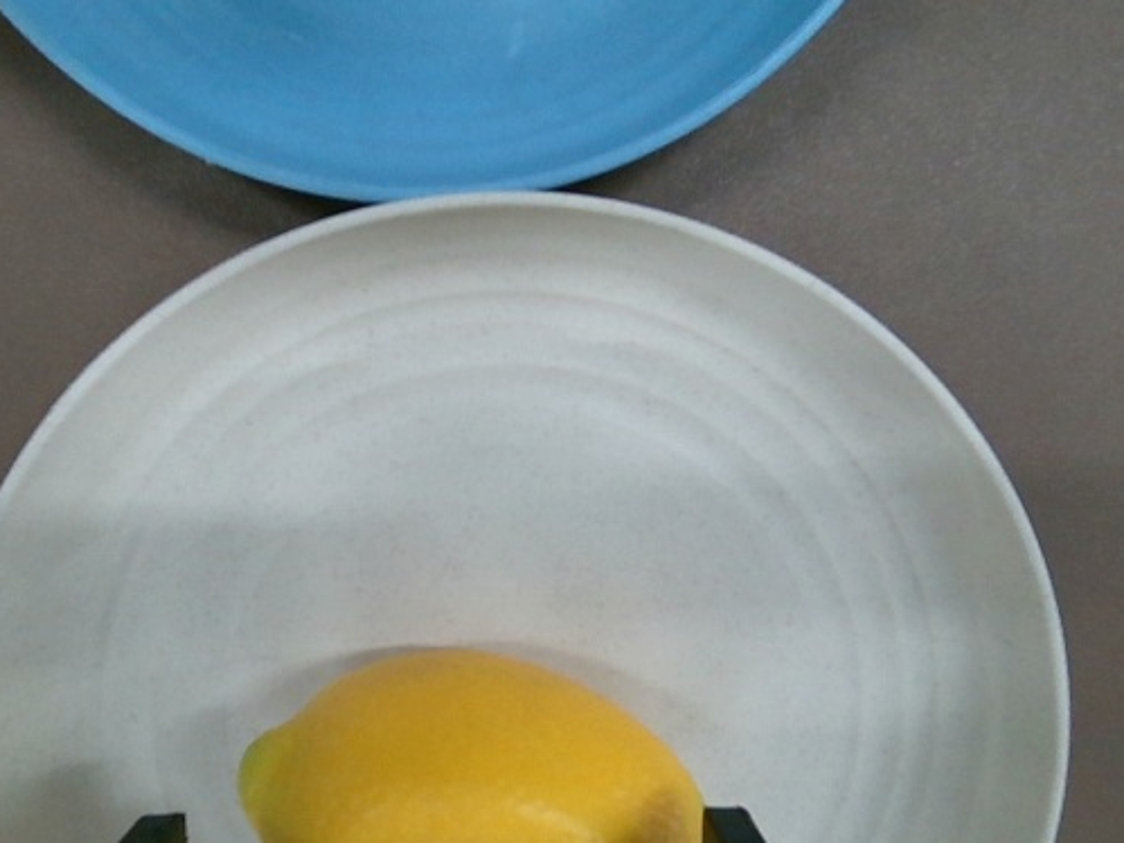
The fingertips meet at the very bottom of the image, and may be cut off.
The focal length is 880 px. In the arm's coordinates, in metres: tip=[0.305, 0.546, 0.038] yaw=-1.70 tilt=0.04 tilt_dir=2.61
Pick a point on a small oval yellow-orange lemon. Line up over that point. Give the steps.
Small oval yellow-orange lemon: at (476, 832)
Where the gripper would land: (446, 826)
Gap right in the picture ≈ 0.007 m
Gap up in the picture ≈ 0.011 m
Picture right, in the arm's axes = (cos(yaw), sin(yaw)) = (cos(-1.70), sin(-1.70)) = (-0.129, -0.992)
Picture up, in the arm's axes = (-sin(yaw), cos(yaw)) = (0.992, -0.129)
Move = gap right * picture right + gap up * picture up = 0.007 * (-0.129, -0.992) + 0.011 * (0.992, -0.129) = (0.010, -0.008) m
Goal = tip + move = (0.305, 0.546) + (0.010, -0.008) = (0.315, 0.538) m
Distance to move = sqrt(0.010^2 + (-0.008)^2) = 0.013 m
Already lined up (within 0.02 m)? 0.013 < 0.02, so yes
